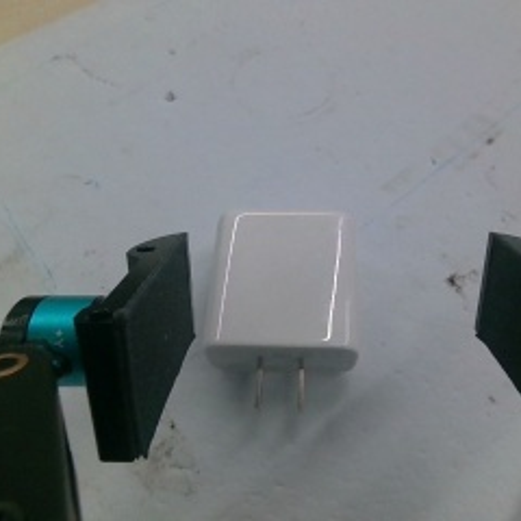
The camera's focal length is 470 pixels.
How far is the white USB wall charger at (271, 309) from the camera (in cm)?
14.3
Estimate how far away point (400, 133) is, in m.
0.214
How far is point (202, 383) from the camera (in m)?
0.161
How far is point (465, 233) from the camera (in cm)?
18.8
